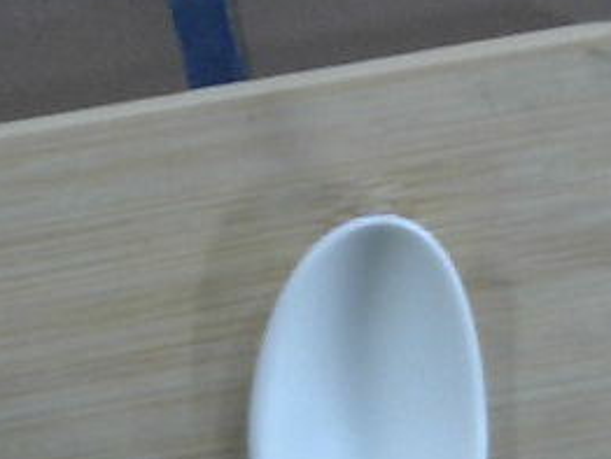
### distance camera the spot at (x=213, y=362)
15.5 centimetres.

### At what distance from the camera does the spot at (x=371, y=164) appear?
15.3 centimetres.

### What's the distance between the spot at (x=213, y=362) and the spot at (x=556, y=108)?
6.1 centimetres.

### Find the distance between the spot at (x=131, y=220) and the camera.
15.3 centimetres.

### Quick one: depth of the spot at (x=1, y=262)?
15.2 centimetres.

### Please determine how far apart the spot at (x=406, y=371) and the spot at (x=33, y=397) are.
5.2 centimetres.

### how far away is the spot at (x=556, y=108) from the camera in this shot
15.4 centimetres.

### Depth to the spot at (x=406, y=371), please.
14.9 centimetres.

